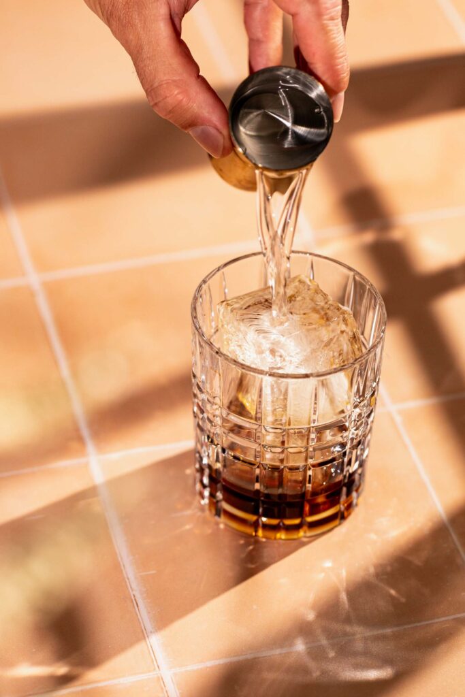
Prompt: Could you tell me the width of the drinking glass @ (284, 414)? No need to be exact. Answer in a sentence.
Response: In reality, the drinking glass @ (284, 414) is 0.07 m wide.

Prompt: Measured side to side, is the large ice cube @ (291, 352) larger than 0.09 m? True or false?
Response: false

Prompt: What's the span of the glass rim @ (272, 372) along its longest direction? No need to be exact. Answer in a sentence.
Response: The physical length of the glass rim @ (272, 372) comes to roughly 0.08 m.

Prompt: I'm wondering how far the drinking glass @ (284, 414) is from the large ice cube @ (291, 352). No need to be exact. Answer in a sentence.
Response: The straight-line distance between the large ice cube @ (291, 352) and the drinking glass @ (284, 414) is 0.03 m.

